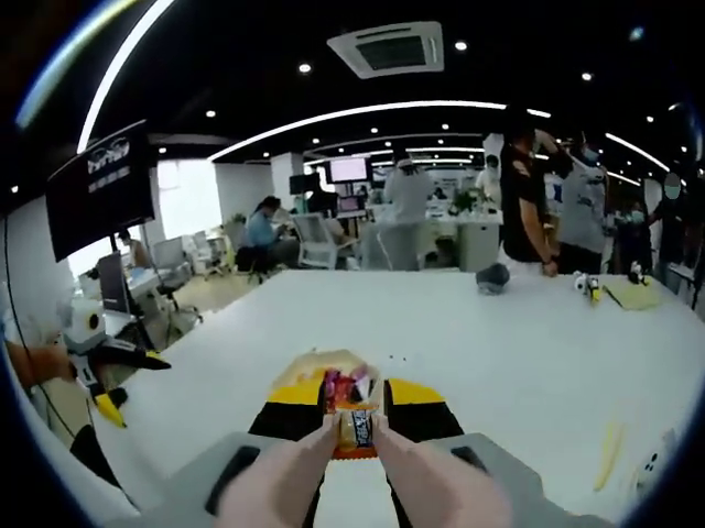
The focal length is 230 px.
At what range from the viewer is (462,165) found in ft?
17.106

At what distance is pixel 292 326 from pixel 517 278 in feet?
2.993

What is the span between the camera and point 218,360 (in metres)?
0.525

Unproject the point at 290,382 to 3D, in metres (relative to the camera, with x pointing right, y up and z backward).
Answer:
(-0.141, -0.233, -0.442)

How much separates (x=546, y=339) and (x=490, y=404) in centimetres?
29.2

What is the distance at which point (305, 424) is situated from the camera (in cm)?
6.4

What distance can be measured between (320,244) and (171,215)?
408.0 centimetres

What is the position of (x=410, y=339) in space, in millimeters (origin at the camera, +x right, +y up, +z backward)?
(138, -173, -574)

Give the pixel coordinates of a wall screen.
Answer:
(101, 187)

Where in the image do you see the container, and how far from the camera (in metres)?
(326,366), 0.491 metres

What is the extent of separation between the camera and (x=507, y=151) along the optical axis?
806 millimetres

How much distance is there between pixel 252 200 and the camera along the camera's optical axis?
5.825 m

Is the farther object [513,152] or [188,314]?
[188,314]

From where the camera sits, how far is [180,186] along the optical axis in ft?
12.490

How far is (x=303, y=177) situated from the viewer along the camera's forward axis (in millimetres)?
3761

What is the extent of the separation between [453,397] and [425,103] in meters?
4.001

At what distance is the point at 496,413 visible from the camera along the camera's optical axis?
307 mm

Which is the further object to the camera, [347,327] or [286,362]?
[347,327]

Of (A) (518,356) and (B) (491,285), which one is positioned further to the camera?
(B) (491,285)
